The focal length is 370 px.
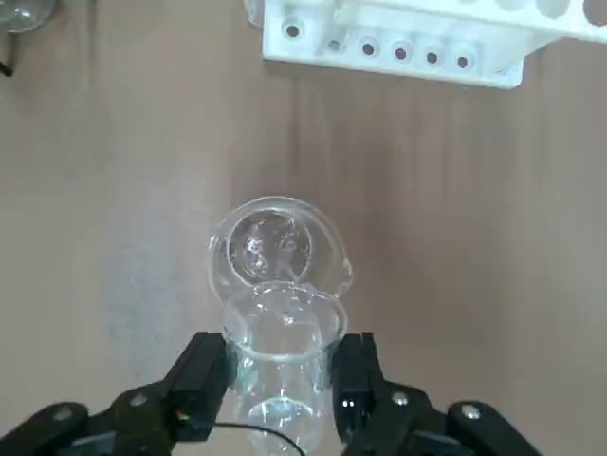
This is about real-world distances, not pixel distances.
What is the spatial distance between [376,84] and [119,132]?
20.8cm

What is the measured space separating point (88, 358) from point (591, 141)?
473mm

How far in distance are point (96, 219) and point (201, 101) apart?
0.402ft

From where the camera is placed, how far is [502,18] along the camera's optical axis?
0.214m

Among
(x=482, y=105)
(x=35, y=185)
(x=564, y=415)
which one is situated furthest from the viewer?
(x=564, y=415)

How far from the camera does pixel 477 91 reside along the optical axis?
31.7 centimetres

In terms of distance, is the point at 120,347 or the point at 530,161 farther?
the point at 530,161

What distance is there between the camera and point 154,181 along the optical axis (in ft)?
0.934

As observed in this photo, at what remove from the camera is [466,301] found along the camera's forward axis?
32.8cm

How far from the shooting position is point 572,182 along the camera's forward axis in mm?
335

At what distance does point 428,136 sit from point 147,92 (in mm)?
230

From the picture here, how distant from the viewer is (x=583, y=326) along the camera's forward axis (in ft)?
1.134

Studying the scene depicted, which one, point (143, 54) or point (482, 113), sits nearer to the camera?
point (143, 54)

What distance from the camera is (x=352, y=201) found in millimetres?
308

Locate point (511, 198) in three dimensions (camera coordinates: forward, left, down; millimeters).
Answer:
(328, -184, -30)

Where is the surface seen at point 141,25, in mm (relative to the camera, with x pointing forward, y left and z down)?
(277, 125, -157)

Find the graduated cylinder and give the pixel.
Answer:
[273, 249]

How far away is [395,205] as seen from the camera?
0.313 m

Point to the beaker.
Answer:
(282, 324)
